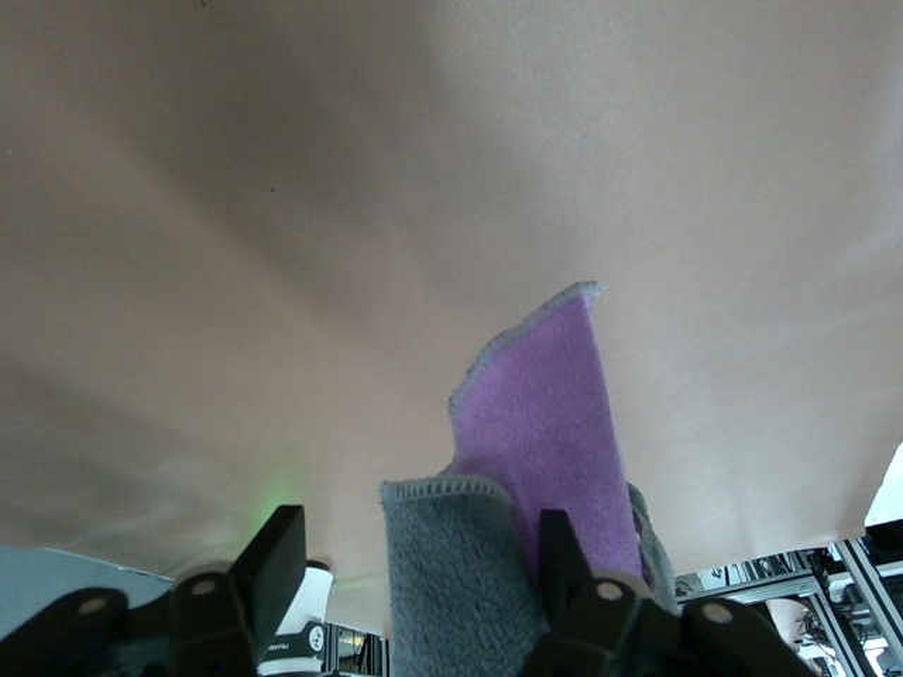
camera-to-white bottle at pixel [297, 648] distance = 87.6 cm.
